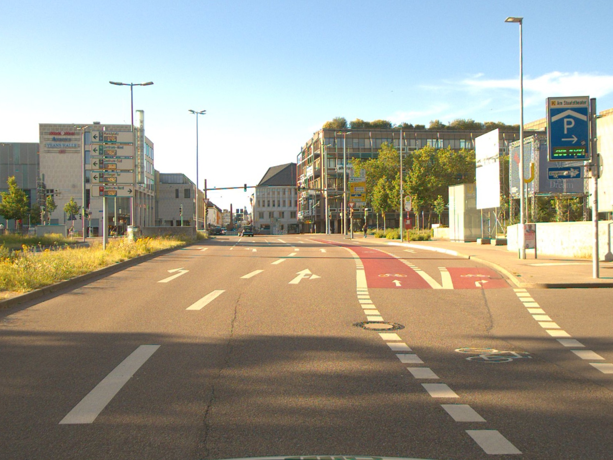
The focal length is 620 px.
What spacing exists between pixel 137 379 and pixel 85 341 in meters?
2.28

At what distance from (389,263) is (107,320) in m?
14.2

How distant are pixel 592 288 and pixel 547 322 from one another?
4.64 m

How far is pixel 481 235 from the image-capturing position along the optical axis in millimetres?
41704

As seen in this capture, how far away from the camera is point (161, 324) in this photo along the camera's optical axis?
30.0 feet

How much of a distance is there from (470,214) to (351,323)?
38.4m

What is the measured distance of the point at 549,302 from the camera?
11.6 meters

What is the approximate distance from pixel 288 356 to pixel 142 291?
6833 mm

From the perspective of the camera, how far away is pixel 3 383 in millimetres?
5830

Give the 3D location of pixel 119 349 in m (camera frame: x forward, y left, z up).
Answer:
(7.36, 2.23, -1.35)

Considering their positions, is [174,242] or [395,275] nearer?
[395,275]

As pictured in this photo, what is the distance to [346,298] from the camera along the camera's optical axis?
40.8 ft

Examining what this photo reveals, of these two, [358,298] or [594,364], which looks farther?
[358,298]

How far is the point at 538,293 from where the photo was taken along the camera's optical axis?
12820 mm

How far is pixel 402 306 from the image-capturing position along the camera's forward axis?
37.9 ft

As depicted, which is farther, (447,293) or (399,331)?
(447,293)

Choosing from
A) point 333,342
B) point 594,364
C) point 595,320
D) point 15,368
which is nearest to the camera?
point 15,368

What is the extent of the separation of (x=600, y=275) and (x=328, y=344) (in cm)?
1019

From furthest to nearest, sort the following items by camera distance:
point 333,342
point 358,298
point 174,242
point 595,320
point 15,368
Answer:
point 174,242
point 358,298
point 595,320
point 333,342
point 15,368

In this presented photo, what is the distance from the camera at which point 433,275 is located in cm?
1701

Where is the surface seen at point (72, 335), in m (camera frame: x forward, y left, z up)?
(8.24, 3.13, -1.35)

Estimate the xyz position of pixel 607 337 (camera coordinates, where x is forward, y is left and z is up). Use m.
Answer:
(8.34, -4.04, -1.38)

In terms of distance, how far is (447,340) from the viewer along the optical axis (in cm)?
829
